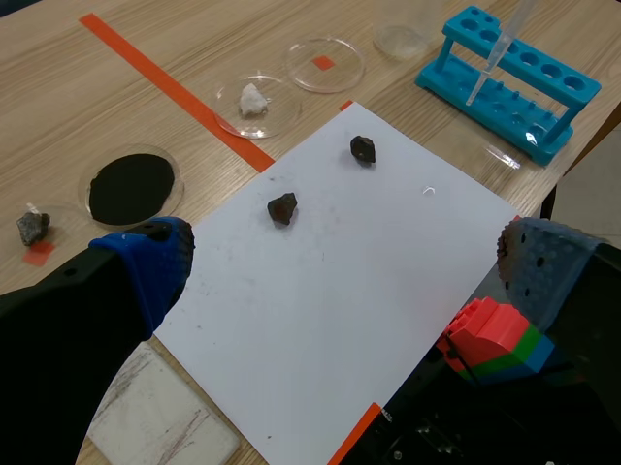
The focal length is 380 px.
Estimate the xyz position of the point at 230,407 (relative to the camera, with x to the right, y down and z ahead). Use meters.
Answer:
(-0.058, 0.117, 0.263)

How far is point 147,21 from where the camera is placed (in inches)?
18.02

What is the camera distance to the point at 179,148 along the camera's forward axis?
369 mm

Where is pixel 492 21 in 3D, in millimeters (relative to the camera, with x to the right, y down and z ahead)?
(178, -217, 376)

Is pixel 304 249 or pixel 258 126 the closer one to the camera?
pixel 304 249

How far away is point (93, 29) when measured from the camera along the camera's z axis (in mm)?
446

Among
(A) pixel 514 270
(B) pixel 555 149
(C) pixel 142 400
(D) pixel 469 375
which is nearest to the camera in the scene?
(A) pixel 514 270

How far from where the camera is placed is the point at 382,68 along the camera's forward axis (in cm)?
43.8

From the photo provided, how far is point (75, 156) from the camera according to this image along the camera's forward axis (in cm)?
36.0

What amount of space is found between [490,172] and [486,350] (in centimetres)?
18.2

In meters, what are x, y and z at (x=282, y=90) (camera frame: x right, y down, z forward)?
(-0.034, -0.162, 0.412)

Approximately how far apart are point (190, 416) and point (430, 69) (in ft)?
1.332

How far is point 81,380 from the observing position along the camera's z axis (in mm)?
74

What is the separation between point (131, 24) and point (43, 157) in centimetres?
20.9

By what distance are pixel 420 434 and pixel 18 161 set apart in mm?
418

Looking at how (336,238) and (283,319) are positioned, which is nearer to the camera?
(283,319)

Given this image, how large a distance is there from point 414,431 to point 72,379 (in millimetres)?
247

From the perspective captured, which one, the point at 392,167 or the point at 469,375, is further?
the point at 392,167

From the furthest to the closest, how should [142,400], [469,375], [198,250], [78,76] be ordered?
[78,76], [198,250], [469,375], [142,400]

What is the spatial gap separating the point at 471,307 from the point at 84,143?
0.382 m

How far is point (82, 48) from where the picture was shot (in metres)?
0.430

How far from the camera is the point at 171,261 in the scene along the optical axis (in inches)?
3.93

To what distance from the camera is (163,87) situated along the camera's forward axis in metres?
0.407
